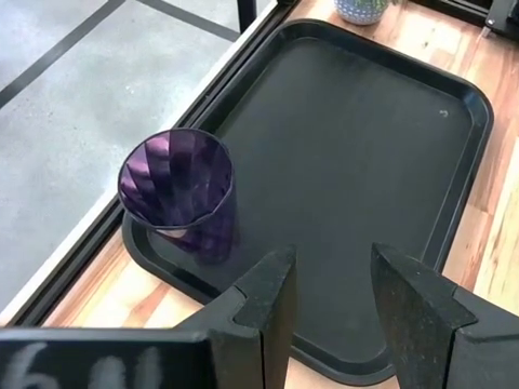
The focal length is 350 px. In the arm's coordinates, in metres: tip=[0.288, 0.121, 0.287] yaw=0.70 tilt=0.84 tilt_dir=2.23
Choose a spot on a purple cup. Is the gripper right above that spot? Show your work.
Purple cup: pixel (177, 196)
Going straight down, the gripper lands at: (306, 346)
Gap right in the picture ≈ -0.130 m
Gap up in the picture ≈ 0.130 m
Picture right, in the arm's axes = (cos(yaw), sin(yaw)) = (cos(0.70), sin(0.70)) = (0.765, 0.644)
Picture up, in the arm's axes = (-sin(yaw), cos(yaw)) = (-0.644, 0.765)
Move = gap right × picture right + gap up × picture up = -0.130 × (0.765, 0.644) + 0.130 × (-0.644, 0.765) = (-0.183, 0.016) m
Goal = tip + move = (0.288, 0.121) + (-0.183, 0.016) = (0.105, 0.137) m
Distance to move = √((-0.183)² + 0.016²) = 0.184 m
Lined up (within 0.02 m)? 0.184 ≥ 0.02, so no
